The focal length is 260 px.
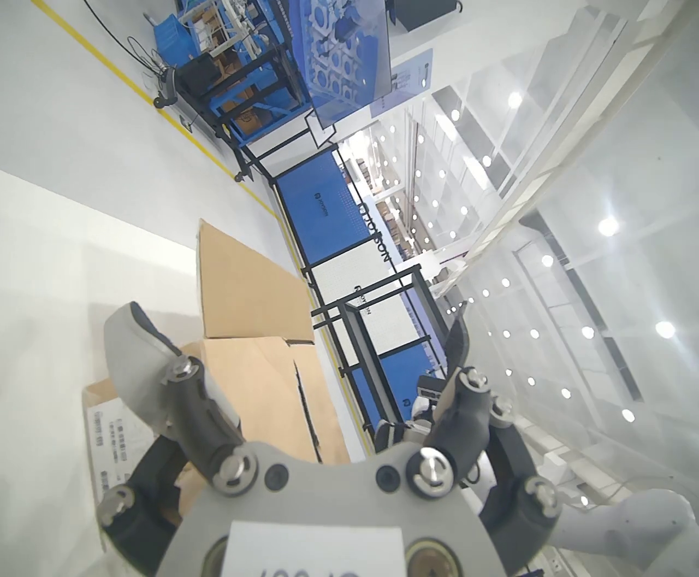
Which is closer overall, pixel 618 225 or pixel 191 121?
pixel 191 121

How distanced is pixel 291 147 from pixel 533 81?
3570mm

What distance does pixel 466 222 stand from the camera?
521.8 cm

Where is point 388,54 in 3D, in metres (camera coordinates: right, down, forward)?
(0.495, -2.159, 2.259)

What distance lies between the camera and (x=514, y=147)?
13.166 feet

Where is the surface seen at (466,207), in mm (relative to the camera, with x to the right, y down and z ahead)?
(2642, -1700, 5131)

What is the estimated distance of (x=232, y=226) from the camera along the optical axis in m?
2.215

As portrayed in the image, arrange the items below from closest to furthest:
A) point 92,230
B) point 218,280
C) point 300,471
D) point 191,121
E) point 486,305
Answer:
point 300,471 → point 218,280 → point 92,230 → point 191,121 → point 486,305

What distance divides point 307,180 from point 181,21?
2.037 m

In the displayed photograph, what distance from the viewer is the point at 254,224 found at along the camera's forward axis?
2.685 m

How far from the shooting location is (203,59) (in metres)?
1.892

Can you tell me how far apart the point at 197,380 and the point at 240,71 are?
286.5cm

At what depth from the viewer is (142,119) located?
1.585 metres

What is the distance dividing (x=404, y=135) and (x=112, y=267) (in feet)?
18.135

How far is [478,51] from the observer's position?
113.51 inches

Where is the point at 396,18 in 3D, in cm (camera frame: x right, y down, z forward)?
(66.4, -290.5, 256.8)

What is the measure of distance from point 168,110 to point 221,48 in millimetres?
751

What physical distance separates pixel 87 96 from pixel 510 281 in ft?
20.829

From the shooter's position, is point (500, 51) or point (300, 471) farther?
point (500, 51)

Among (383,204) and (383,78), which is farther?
(383,204)

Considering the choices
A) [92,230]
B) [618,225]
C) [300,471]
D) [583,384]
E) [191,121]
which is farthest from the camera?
[583,384]

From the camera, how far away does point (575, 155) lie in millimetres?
3655

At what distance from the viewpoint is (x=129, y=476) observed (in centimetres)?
22.1
